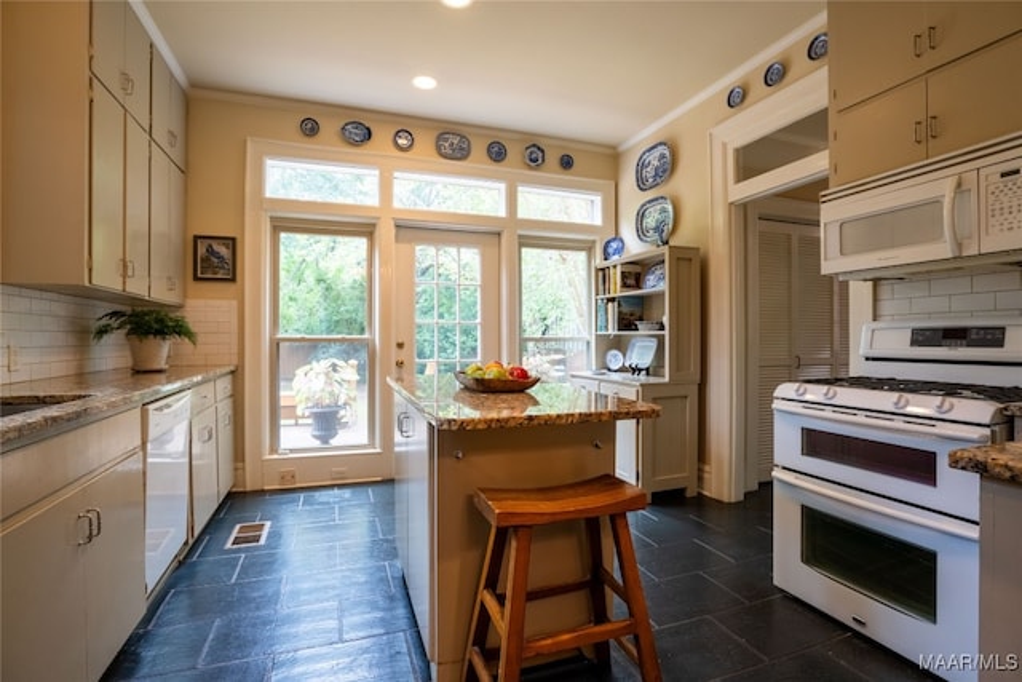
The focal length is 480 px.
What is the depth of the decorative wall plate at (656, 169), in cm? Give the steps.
Edge pixels: (654, 143), (654, 188)
True size ≈ 36.5 cm
Size in the image = 188 − 143 = 45 px
Depth = focal length × true size ÷ size in the image = 480 × 36.5 ÷ 45 = 389.3 cm
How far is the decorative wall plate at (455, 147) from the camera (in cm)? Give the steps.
Edge pixels: (435, 145), (471, 145)
True size ≈ 29.4 cm
Size in the image = 471 − 435 = 36 px
Depth = focal length × true size ÷ size in the image = 480 × 29.4 ÷ 36 = 392.0 cm
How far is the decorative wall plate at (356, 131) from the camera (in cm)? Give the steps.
Edge pixels: (340, 133), (372, 133)
True size ≈ 24.2 cm
Size in the image = 372 − 340 = 32 px
Depth = focal length × true size ÷ size in the image = 480 × 24.2 ÷ 32 = 363.0 cm
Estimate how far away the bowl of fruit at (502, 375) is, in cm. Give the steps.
Edge pixels: (454, 376), (539, 377)
True size ≈ 32.5 cm
Size in the image = √((539 − 454)² + (377 − 376)²) = 85 px
Depth = focal length × true size ÷ size in the image = 480 × 32.5 ÷ 85 = 183.5 cm
